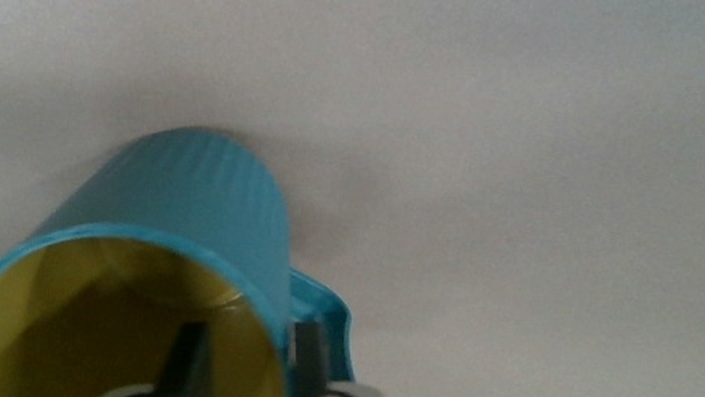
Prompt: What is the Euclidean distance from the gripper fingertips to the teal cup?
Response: 1.7 inches

